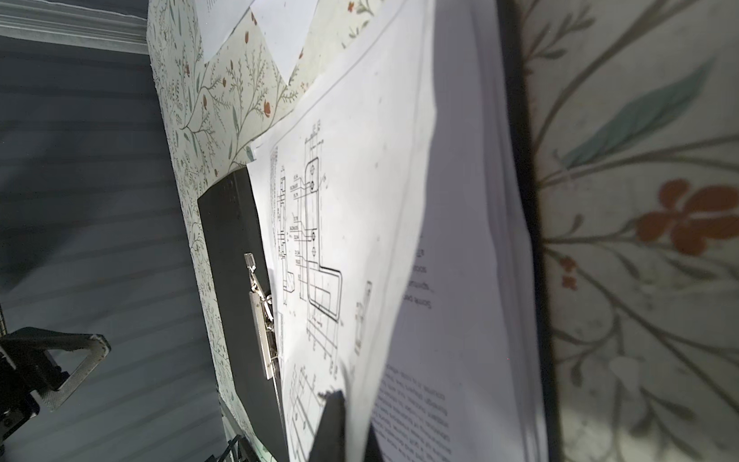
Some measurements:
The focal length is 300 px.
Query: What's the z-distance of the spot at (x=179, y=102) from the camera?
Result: Roughly 43.6 cm from the viewpoint.
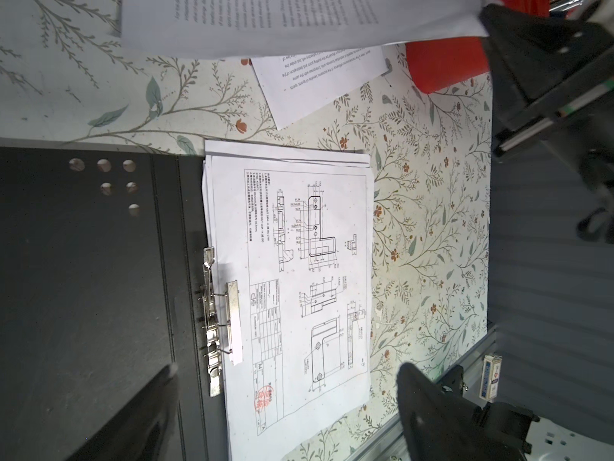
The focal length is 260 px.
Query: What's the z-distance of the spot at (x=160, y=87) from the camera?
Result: Roughly 19.3 cm from the viewpoint.
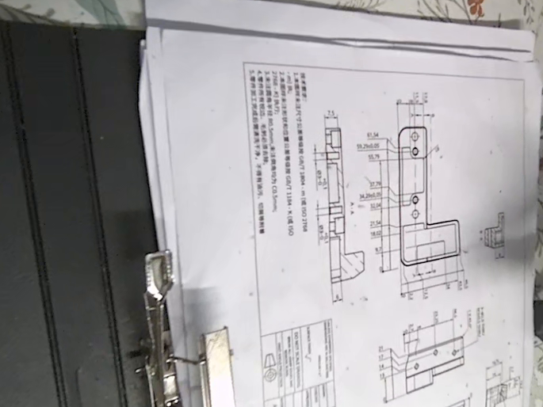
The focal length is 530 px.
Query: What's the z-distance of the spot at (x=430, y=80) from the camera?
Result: Roughly 25.7 cm from the viewpoint.
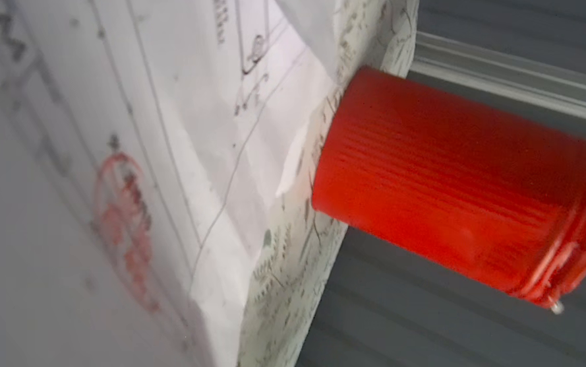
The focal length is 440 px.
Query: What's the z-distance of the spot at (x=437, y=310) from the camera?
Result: Roughly 64.8 cm from the viewpoint.
